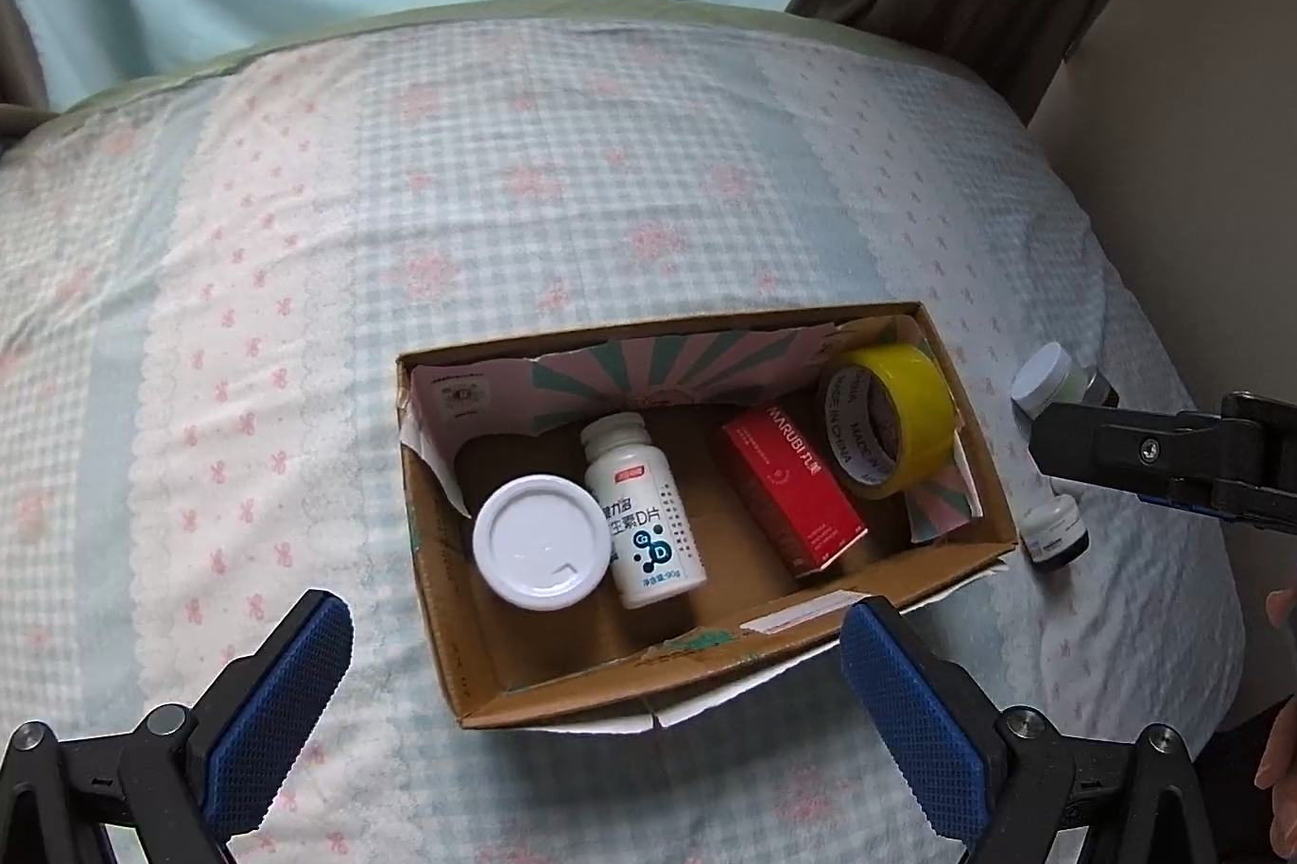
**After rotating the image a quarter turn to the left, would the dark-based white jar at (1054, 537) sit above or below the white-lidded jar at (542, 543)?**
Above.

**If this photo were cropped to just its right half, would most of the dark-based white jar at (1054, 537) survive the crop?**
Yes.

